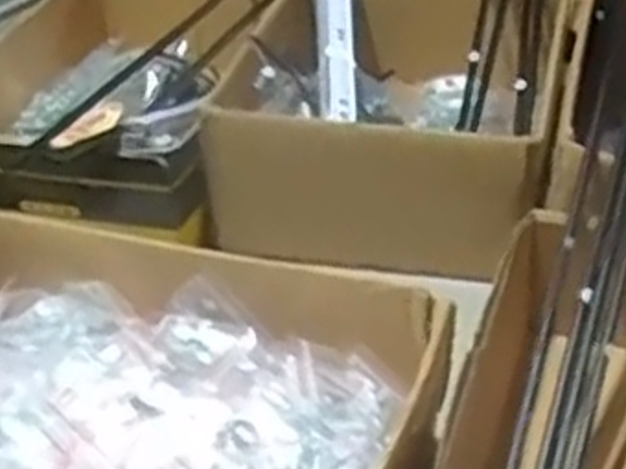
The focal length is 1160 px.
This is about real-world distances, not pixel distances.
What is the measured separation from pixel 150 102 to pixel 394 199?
270 mm

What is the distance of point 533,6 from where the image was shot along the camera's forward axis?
1.077m

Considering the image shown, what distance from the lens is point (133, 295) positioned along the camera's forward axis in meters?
0.747

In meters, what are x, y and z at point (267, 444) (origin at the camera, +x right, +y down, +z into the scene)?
(-0.025, 0.117, 0.654)

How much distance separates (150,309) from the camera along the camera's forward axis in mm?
745

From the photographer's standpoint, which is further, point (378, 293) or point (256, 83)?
point (256, 83)

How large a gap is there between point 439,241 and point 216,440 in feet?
0.926

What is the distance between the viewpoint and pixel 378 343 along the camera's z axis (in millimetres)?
710

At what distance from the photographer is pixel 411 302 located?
690 millimetres

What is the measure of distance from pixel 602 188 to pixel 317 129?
0.693ft

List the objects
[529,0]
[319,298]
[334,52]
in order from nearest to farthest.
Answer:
[319,298] < [334,52] < [529,0]

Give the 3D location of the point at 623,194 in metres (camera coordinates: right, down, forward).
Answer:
(0.209, -0.027, 0.770)

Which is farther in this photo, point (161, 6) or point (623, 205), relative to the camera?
point (161, 6)

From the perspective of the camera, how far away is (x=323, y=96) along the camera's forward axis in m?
0.953

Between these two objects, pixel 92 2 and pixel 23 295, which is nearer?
pixel 23 295

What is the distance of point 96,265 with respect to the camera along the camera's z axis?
74.8 cm

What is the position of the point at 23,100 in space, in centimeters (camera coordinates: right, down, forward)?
(-25.6, -11.9, 105.0)

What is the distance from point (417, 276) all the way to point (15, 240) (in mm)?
296

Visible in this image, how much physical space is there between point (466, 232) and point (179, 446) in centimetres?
30.5

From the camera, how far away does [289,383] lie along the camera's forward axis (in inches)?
26.66

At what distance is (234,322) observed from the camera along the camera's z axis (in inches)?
28.81

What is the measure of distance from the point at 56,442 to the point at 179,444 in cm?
6.7

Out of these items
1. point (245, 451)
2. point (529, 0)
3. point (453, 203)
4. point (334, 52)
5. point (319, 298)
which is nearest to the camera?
point (245, 451)
